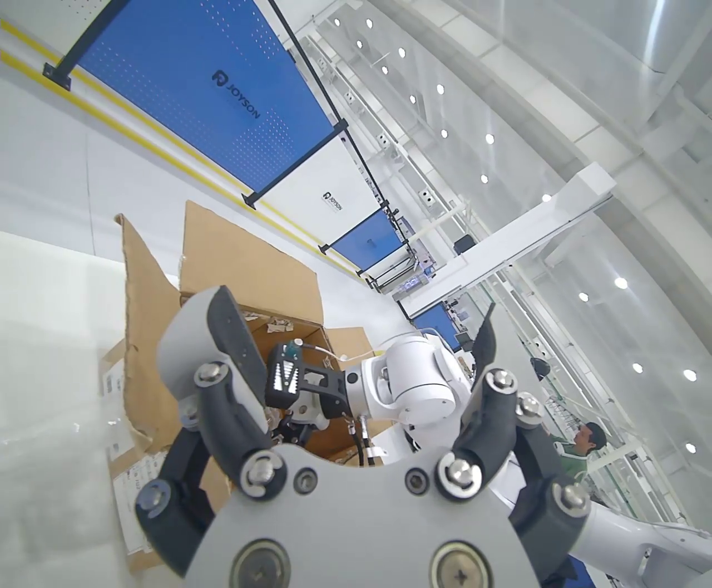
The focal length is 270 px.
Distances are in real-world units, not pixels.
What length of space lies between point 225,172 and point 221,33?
1124 mm

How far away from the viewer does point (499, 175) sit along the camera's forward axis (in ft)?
20.387

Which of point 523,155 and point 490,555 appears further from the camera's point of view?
point 523,155

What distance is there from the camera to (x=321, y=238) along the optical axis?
3.681 m

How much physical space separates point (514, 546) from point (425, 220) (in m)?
7.107

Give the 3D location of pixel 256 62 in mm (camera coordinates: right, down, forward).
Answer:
(-676, -1480, 1610)

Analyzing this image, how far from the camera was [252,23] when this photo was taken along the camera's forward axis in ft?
4.667

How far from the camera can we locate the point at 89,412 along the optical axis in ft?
0.907

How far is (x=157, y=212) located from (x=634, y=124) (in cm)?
680.3

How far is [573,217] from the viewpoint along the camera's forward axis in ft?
15.211

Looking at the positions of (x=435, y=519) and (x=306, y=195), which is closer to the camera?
(x=435, y=519)

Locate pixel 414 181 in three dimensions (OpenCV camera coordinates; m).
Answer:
(1.360, -2.908, 6.765)

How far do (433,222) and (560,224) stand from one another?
2.682 metres

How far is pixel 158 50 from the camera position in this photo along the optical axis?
4.413ft

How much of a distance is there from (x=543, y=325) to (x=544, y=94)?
517.3cm

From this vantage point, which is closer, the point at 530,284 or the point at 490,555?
the point at 490,555

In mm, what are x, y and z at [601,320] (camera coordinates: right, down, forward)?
(5484, 589, 5816)

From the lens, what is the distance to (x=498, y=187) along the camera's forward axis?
6.393m

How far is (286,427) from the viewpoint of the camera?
0.336 meters

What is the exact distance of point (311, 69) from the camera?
1.844 m

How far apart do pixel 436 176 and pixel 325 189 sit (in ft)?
16.741

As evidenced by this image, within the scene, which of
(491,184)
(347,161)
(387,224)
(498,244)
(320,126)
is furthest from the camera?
(491,184)

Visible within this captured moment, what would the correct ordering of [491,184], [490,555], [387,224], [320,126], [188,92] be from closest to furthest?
[490,555], [188,92], [320,126], [387,224], [491,184]
